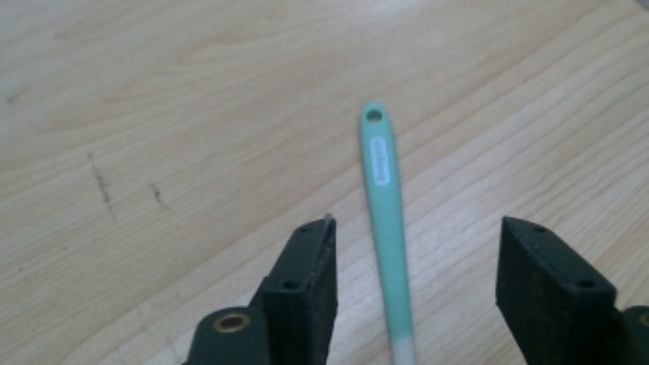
Operator: Tell me if the teal handle would slide into a 1 in opening without touching the sides.
Robot: yes
Operator: From this vantage point, how far off is the teal handle (inches)?
Robot: 7.4 in
